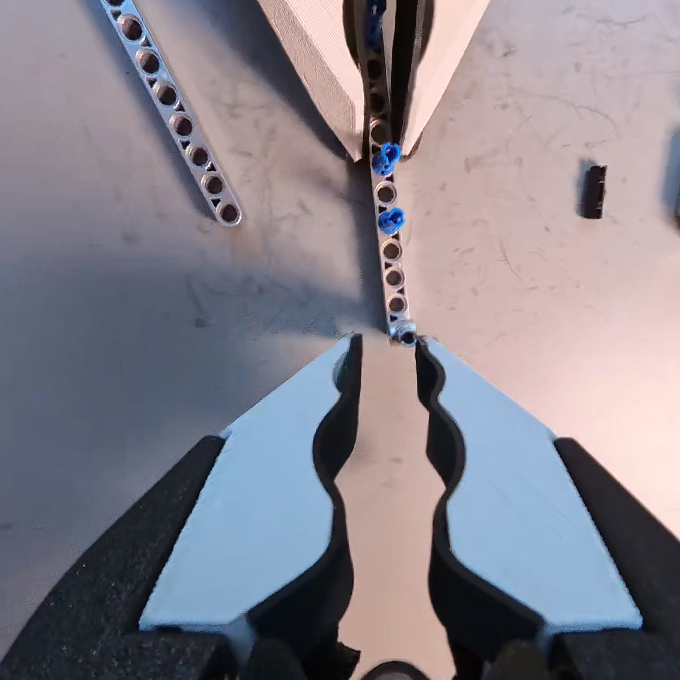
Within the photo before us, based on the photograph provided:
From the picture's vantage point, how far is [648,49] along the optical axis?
147 mm

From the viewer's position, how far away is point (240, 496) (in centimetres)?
8.3

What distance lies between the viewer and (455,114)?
0.150m

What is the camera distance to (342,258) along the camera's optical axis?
0.156 metres

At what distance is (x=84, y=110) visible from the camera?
15.0 centimetres

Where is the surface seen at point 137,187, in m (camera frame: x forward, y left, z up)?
(0.153, 0.057, 0.043)

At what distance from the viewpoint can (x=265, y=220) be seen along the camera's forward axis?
0.507 feet

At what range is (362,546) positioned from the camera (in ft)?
0.561

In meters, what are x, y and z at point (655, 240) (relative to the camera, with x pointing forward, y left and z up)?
(0.155, -0.107, 0.033)

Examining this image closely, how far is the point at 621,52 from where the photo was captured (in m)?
0.147

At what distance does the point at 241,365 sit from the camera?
0.161 meters
